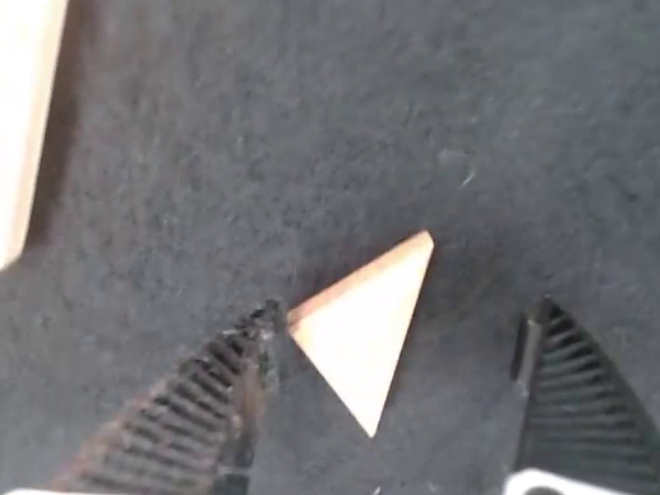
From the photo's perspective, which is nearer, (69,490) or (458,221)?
(69,490)

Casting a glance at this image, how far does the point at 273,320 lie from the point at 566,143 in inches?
2.63

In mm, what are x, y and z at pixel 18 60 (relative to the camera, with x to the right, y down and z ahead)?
(-53, -32, 99)

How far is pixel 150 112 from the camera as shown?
0.358 ft

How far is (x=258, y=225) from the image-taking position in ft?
0.39

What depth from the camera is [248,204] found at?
0.12 meters

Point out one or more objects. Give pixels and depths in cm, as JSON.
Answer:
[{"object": "small pale triangle", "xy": [361, 332], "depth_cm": 12.3}]

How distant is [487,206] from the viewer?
0.386 ft

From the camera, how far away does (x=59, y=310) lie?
0.415 ft

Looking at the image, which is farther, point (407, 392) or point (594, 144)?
point (407, 392)

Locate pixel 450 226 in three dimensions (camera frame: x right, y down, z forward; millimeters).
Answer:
(25, -4, 119)

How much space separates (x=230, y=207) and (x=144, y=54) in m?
0.03

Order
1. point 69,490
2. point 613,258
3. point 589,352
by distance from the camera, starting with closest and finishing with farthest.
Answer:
point 69,490 → point 589,352 → point 613,258

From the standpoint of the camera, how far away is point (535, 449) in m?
0.08

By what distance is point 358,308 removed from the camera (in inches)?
4.77

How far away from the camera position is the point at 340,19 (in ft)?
0.34

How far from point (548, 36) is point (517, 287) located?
51 millimetres

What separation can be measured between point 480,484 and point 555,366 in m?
0.06
